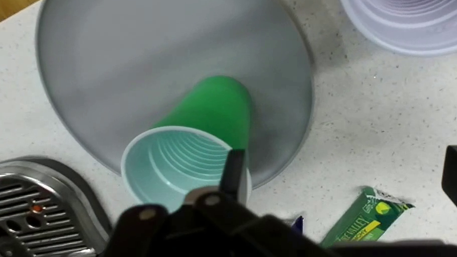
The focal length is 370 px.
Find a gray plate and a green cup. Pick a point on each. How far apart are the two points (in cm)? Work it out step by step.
Gray plate: pixel (160, 19), depth ≈ 31.5 cm
Green cup: pixel (173, 159), depth ≈ 29.6 cm
Difference in the image plane ≈ 11.8 cm
Depth difference = 31.5 - 29.6 = 1.9 cm
Distance = √(difference in the image plane² + depth difference²) = √(11.8² + 1.9²) = 12.0 cm
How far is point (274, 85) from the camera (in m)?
0.334
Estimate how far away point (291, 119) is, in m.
0.348
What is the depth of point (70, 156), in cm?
40.4
